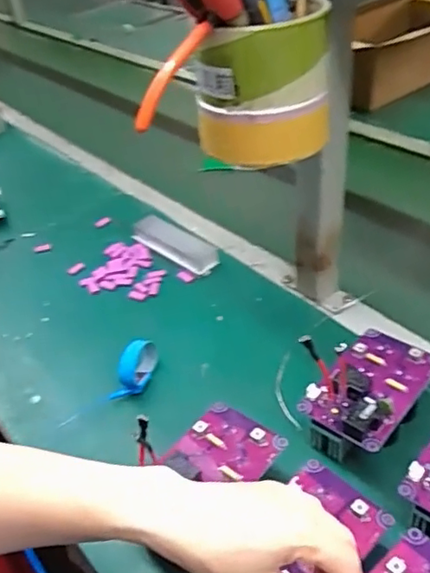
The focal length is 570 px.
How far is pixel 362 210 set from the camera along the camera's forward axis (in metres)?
0.89

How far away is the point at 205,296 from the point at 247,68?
0.33 metres

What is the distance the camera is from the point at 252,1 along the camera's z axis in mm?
455

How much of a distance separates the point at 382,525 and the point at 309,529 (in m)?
0.19

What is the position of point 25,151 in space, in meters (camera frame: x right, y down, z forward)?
(-0.387, -0.274, 1.158)

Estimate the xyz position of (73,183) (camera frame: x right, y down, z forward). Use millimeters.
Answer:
(-263, -192, 1058)

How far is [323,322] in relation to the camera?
71.2 centimetres

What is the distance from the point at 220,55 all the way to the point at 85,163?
2.191ft

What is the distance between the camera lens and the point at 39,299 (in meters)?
0.79

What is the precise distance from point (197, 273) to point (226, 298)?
7.0cm

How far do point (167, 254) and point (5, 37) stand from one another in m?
1.50

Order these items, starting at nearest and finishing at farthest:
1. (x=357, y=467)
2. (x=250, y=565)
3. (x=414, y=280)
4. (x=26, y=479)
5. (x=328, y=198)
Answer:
(x=250, y=565), (x=26, y=479), (x=357, y=467), (x=328, y=198), (x=414, y=280)

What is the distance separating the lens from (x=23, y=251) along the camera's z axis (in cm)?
89.5

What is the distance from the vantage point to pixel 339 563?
29.4cm

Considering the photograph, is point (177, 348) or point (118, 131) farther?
point (118, 131)

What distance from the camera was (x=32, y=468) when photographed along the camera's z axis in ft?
1.08

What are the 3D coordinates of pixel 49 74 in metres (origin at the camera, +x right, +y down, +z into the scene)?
(-0.443, -0.568, 1.524)

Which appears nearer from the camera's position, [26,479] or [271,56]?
[26,479]

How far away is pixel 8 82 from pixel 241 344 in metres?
1.07

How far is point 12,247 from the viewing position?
0.91 m

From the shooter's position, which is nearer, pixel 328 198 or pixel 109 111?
pixel 328 198

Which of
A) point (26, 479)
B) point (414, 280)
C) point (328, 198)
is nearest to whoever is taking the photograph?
point (26, 479)

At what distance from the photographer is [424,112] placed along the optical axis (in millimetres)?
1205
